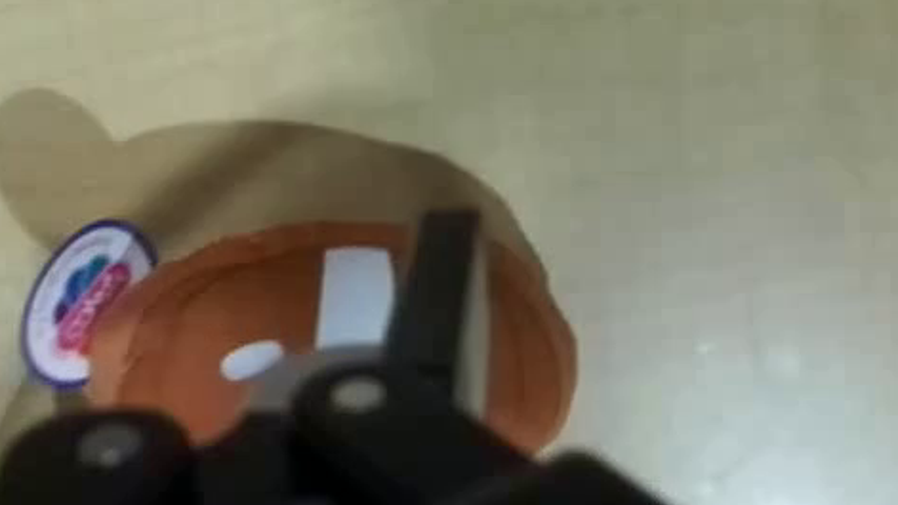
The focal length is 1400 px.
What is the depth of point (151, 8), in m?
0.330
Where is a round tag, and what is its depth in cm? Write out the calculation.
Position in the image: (88, 302)
Edge pixels: (34, 376), (125, 221)
Size in the image = sqrt((125 - 34)^2 + (376 - 221)^2) = 180 px
Physical size ≈ 3.7 cm
Depth = focal length * physical size / size in the image = 1400 * 3.7 / 180 = 28.8 cm
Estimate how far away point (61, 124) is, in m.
0.332
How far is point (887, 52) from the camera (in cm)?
35.6
